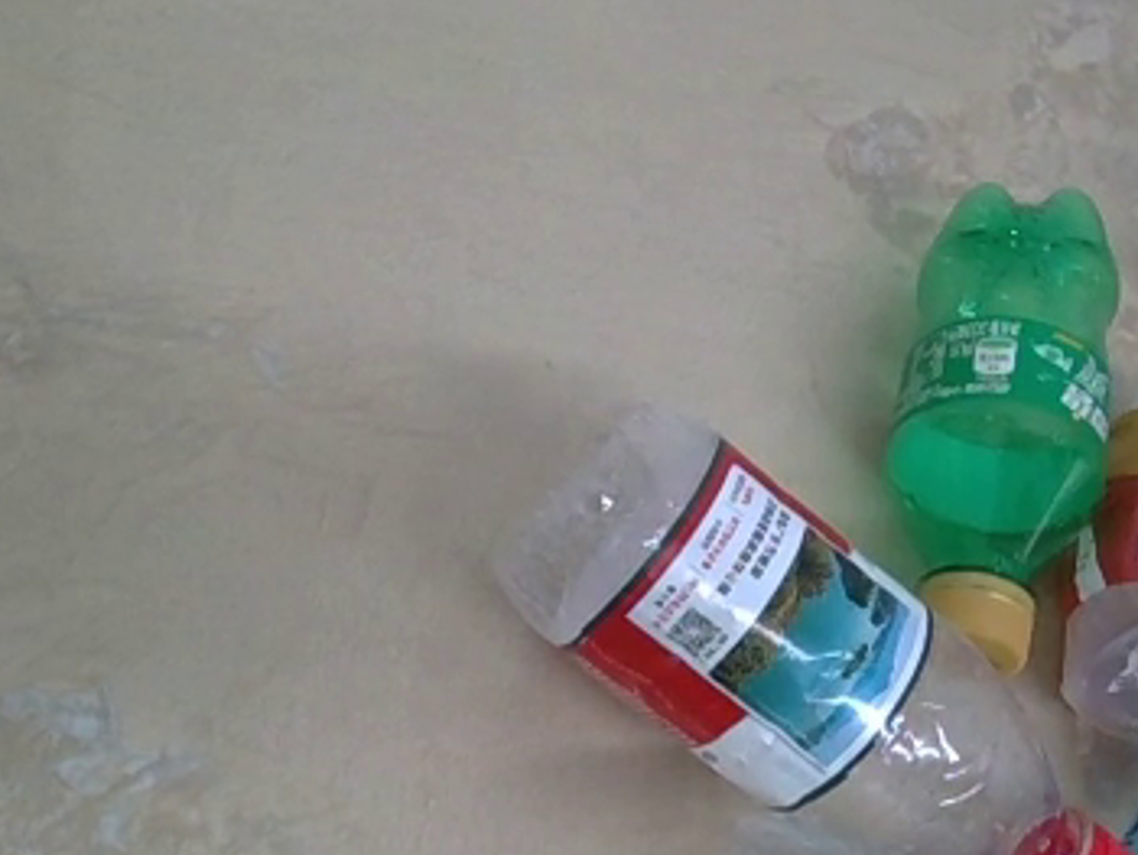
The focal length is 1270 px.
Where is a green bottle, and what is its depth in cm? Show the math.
Position in the image: (1003, 398)
Opposite edges: (894, 418), (1108, 434)
Span in the image = sqrt((1108 - 894)**2 + (434 - 418)**2) = 215 px
True span ~ 5.8 cm
Depth = focal length * true span / span in the image = 1270 * 5.8 / 215 = 34.3 cm
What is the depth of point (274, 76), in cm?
36.8
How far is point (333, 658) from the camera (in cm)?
29.9
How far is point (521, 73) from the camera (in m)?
0.407
